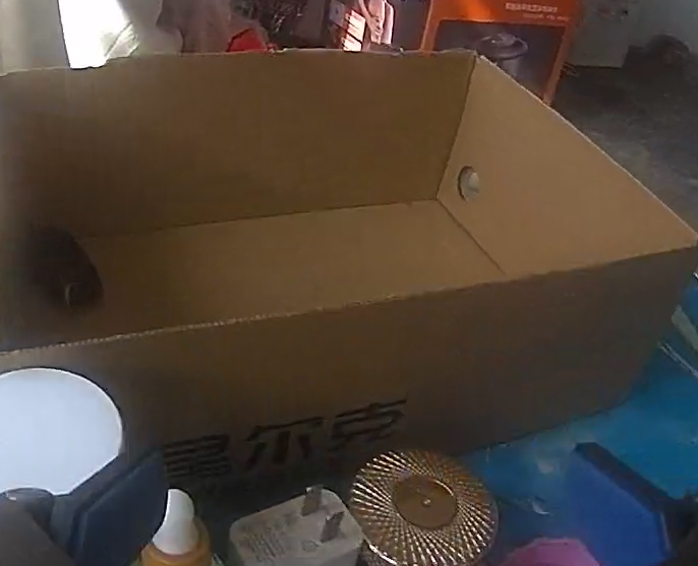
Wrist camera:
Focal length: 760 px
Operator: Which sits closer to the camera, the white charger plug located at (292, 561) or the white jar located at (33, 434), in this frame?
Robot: The white jar
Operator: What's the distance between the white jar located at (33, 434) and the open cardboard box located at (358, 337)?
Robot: Approx. 4.7 in
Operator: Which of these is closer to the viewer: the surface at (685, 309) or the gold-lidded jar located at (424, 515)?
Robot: The gold-lidded jar located at (424, 515)
